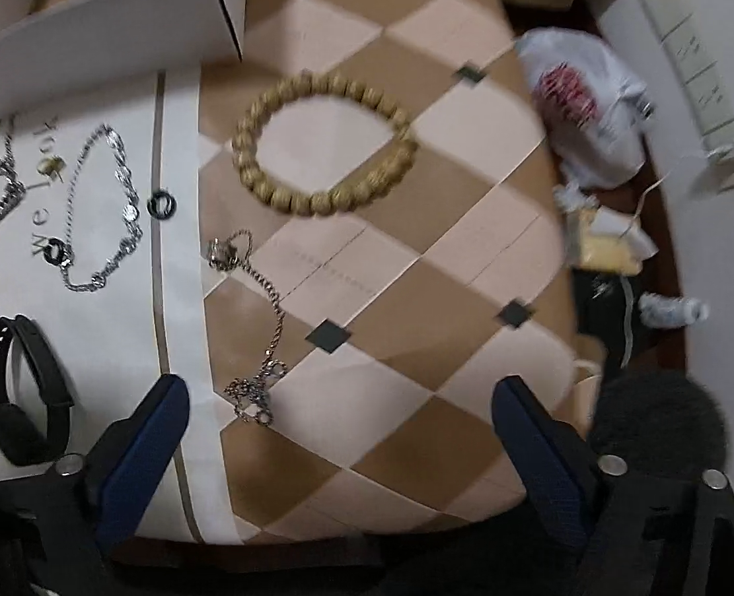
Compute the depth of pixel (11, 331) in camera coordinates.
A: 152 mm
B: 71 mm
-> A: 152 mm
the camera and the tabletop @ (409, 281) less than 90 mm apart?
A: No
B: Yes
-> A: No
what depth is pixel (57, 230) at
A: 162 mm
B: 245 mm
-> A: 162 mm
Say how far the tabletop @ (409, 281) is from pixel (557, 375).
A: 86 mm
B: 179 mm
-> A: 86 mm
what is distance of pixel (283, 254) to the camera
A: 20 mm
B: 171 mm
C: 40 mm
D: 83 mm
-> B: 171 mm
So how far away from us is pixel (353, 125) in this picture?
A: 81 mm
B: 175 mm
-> B: 175 mm
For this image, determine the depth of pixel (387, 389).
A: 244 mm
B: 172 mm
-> B: 172 mm
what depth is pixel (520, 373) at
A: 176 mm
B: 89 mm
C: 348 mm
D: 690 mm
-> A: 176 mm
